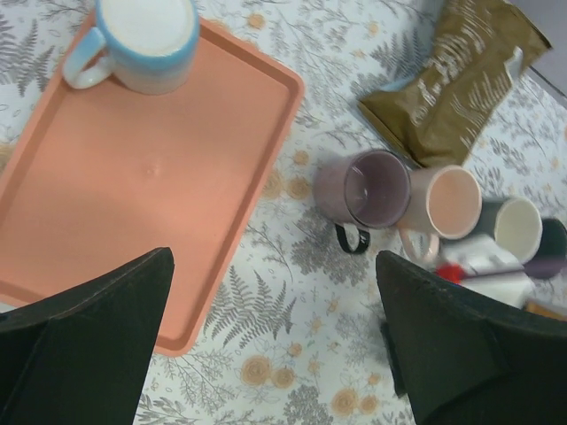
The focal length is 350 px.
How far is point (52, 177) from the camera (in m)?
0.342
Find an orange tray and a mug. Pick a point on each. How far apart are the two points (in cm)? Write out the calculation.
Orange tray: pixel (119, 173), depth ≈ 36.2 cm
Mug: pixel (146, 37), depth ≈ 28.0 cm
Difference across the image ≈ 11.6 cm
Depth difference = 36.2 - 28.0 = 8.2 cm
Distance = sqrt(difference across the image^2 + depth difference^2) = sqrt(11.6^2 + 8.2^2) = 14.2 cm
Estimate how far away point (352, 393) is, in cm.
49.1
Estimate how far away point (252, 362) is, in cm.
43.9
